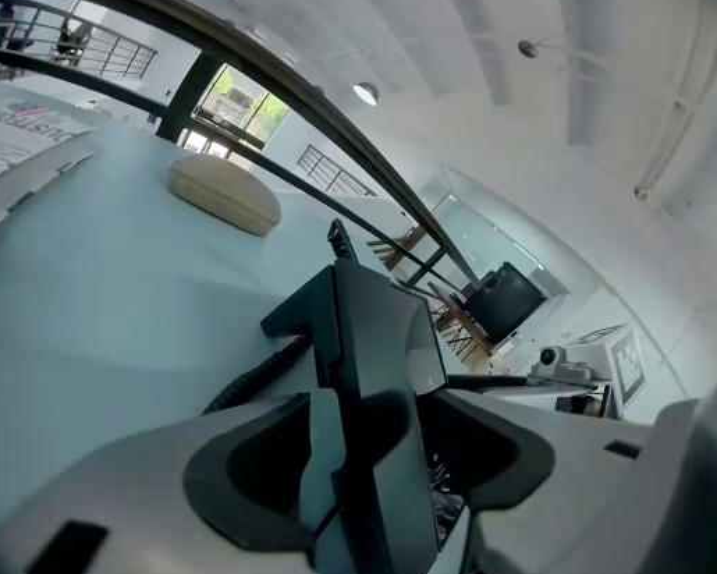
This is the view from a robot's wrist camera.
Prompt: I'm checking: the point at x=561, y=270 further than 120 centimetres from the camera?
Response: Yes

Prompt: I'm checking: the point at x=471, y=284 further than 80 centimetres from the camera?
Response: Yes

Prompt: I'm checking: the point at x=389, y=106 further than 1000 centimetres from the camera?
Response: No

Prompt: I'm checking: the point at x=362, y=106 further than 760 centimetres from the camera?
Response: No

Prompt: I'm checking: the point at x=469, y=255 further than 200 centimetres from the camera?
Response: Yes

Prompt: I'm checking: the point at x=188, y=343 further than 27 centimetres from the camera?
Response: No

